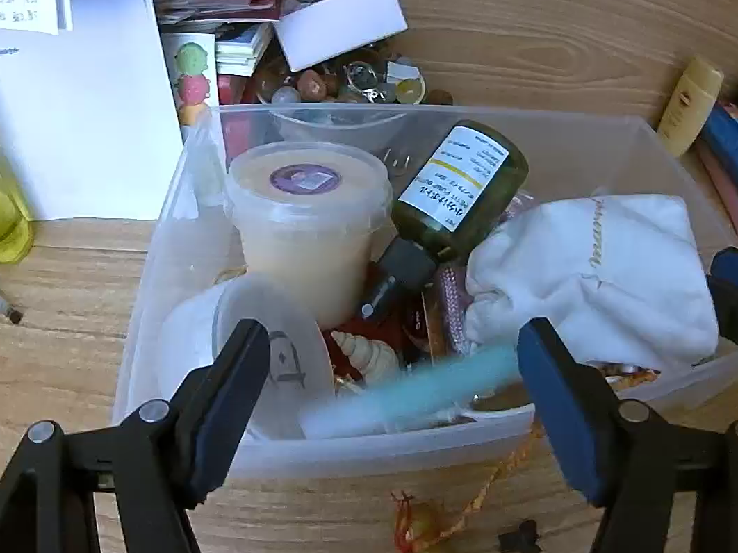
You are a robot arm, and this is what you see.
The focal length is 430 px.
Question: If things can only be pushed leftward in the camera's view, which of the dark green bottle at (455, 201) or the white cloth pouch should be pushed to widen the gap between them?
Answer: the dark green bottle

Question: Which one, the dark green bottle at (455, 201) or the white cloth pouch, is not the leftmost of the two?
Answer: the white cloth pouch

